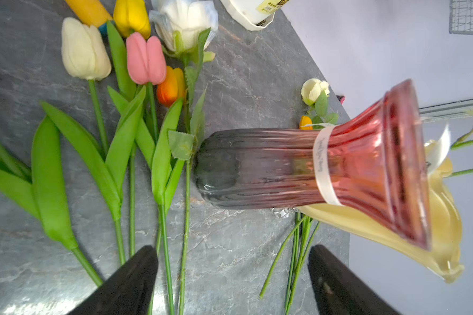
The gripper tips — how far from the white rose at pixel (183, 20)? Reply in plain English. It's 0.213 metres.
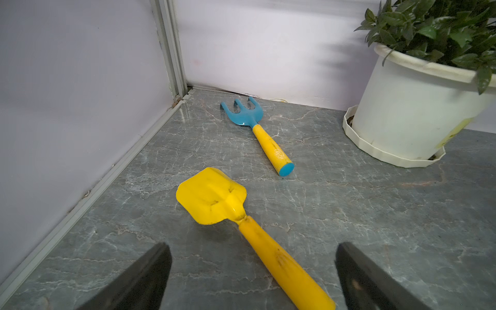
The gripper tips — how far from the yellow shovel at pixel (211, 195)? Reply in plain English. It's 0.113 metres.
